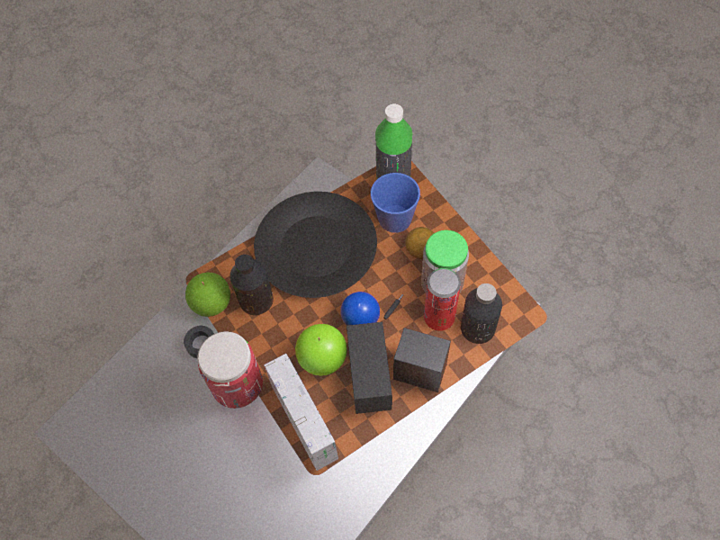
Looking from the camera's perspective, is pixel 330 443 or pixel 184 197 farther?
pixel 184 197

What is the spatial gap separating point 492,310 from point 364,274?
0.857 ft

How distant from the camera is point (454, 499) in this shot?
182.5 cm

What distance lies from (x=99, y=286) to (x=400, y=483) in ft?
3.946

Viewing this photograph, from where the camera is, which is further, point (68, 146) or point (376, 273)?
point (68, 146)

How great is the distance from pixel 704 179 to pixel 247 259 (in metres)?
1.505

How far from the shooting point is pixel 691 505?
1.802 metres

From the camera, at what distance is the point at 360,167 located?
89.69 inches

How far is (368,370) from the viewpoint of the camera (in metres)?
1.247

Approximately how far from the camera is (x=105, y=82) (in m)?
2.464

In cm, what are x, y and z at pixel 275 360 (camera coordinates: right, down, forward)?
(-13.1, 14.0, 123.3)

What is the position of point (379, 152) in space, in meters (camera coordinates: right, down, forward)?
(0.034, -0.208, 1.402)

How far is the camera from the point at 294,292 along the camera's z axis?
1378mm

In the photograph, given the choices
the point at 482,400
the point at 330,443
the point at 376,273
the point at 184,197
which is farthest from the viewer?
the point at 184,197

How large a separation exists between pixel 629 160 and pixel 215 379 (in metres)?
1.531

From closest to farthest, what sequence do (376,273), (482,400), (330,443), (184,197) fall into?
(330,443) → (376,273) → (482,400) → (184,197)

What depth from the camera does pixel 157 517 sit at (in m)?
1.218

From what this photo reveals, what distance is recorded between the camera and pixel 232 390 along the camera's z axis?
121.9 centimetres

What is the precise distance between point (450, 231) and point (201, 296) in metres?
0.427

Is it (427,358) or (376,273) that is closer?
(427,358)

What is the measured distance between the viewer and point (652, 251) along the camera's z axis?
2117mm

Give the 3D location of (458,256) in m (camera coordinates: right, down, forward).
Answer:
(0.159, -0.022, 1.277)

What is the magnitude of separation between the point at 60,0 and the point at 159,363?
1.800m
